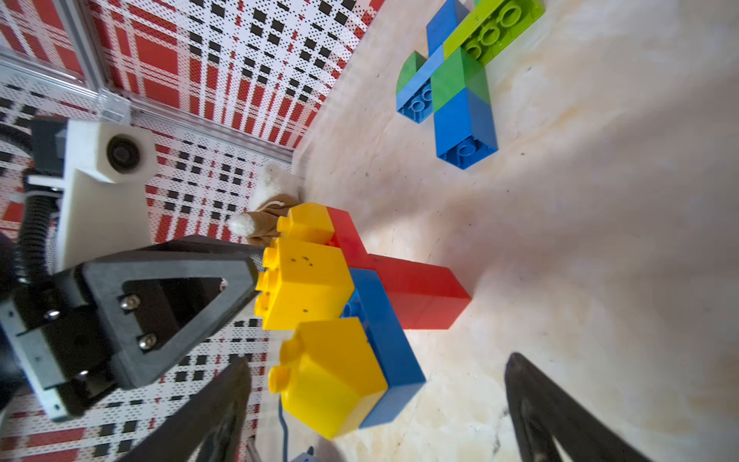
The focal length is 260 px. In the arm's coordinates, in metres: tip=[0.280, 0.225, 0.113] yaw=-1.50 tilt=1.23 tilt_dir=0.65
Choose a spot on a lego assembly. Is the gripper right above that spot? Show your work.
Lego assembly: pixel (372, 316)
Spot straight below the gripper: (373, 374)
Offset right in the picture ≈ -0.018 m
Offset up in the picture ≈ 0.021 m
Picture right, in the arm's axes = (cos(yaw), sin(yaw)) = (cos(-1.50), sin(-1.50)) = (0.071, -0.997)
Picture up, in the arm's axes = (-sin(yaw), cos(yaw)) = (0.997, 0.071)
Move = offset right × picture right + offset up × picture up = -0.018 × (0.071, -0.997) + 0.021 × (0.997, 0.071) = (0.020, 0.019) m
New position = tip + move = (0.280, 0.225) + (0.020, 0.019) = (0.300, 0.244) m
Distance to move = √(0.020² + 0.019²) = 0.028 m
Lined up (within 0.02 m)? 0.028 ≥ 0.02, so no
